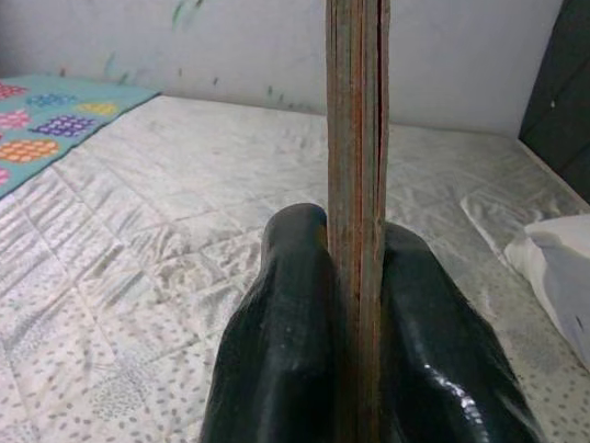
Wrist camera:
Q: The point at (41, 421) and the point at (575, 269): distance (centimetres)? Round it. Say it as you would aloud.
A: Seventy centimetres.
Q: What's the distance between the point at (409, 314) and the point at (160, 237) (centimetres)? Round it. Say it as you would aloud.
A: Seventy-six centimetres.
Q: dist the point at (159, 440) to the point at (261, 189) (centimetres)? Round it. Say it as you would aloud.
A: Fifty-nine centimetres.
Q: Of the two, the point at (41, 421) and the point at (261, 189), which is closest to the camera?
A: The point at (41, 421).
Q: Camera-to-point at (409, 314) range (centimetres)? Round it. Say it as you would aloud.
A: Six centimetres.
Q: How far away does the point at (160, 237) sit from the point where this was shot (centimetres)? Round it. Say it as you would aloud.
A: Seventy-eight centimetres.
